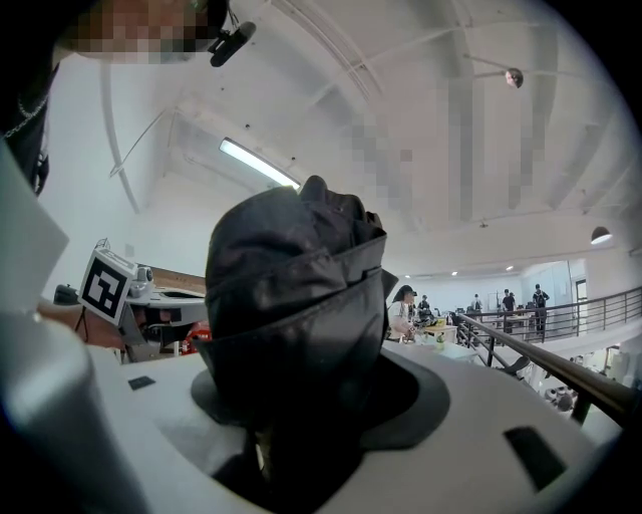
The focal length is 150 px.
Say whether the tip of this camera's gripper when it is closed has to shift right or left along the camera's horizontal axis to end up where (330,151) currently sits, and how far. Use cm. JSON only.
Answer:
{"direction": "right", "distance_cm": 13.8}

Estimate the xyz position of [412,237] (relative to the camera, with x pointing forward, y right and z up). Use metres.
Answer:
(3.760, 2.502, 0.656)

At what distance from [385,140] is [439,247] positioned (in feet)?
9.899

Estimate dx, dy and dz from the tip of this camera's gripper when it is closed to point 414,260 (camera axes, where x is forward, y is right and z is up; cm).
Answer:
(357.2, 250.3, 7.8)

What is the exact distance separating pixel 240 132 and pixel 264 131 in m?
0.310

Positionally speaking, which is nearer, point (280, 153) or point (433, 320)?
point (280, 153)

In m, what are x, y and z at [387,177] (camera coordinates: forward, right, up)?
(2.204, 1.098, 1.392)

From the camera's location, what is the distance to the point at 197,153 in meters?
1.533

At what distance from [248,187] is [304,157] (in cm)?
121.4

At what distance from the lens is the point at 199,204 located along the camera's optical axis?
6.507 feet

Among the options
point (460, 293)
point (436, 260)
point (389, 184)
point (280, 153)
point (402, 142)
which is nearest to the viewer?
point (402, 142)

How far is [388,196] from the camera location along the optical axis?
2645 millimetres

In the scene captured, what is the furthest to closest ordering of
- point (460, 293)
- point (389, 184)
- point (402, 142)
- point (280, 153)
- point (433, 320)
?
point (460, 293)
point (433, 320)
point (389, 184)
point (280, 153)
point (402, 142)

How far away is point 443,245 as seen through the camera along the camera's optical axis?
3.198 metres

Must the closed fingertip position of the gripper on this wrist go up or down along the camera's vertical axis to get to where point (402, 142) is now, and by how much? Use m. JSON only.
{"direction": "up", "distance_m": 1.630}

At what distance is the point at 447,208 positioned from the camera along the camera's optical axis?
8.805 ft

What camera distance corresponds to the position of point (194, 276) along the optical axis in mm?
2150

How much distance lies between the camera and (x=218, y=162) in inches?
70.32

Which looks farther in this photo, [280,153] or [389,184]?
[389,184]

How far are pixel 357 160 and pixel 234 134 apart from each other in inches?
68.07

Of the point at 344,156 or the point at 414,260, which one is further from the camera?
the point at 414,260

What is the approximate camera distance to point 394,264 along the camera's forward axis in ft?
13.278

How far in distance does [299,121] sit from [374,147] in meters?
1.034

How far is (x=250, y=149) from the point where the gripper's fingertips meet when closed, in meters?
2.457

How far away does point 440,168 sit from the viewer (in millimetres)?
1818

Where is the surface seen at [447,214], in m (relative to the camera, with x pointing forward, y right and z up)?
(2.870, 2.968, 1.105)

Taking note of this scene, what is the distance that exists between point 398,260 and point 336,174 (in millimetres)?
2923
